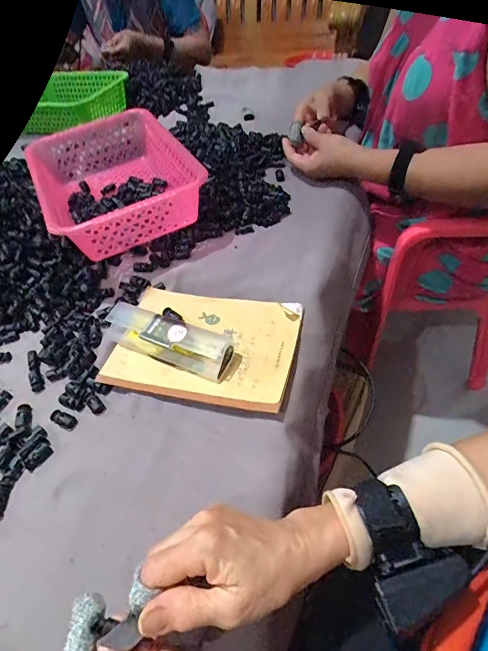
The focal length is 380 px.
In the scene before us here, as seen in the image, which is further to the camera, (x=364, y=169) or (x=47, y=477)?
(x=364, y=169)

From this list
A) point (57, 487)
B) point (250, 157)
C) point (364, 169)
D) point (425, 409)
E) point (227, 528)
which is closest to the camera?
point (227, 528)

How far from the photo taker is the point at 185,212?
531 millimetres

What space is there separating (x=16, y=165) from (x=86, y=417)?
0.539 metres

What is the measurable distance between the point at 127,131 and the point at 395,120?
444 millimetres

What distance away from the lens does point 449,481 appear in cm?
28.1

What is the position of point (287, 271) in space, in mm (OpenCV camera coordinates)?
(58, -72, 502)

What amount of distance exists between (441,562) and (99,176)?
716mm

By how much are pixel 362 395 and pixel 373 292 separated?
0.198 m

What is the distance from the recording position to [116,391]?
419mm

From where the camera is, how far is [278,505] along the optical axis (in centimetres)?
32.7

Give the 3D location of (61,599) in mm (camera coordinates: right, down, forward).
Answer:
(-145, 218, 301)

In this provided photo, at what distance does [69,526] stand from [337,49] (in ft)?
5.286

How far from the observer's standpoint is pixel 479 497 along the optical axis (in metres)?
0.274

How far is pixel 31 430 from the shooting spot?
0.398 metres

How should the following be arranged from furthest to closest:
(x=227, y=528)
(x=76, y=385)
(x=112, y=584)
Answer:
(x=76, y=385)
(x=112, y=584)
(x=227, y=528)

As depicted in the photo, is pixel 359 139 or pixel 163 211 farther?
pixel 359 139

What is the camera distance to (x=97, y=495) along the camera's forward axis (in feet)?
1.152

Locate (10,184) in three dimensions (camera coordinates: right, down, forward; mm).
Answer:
(-385, -233, 623)

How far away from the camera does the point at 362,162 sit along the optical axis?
56.9 centimetres

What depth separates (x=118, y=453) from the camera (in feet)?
1.230

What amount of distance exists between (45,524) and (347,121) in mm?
794

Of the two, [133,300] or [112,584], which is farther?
[133,300]
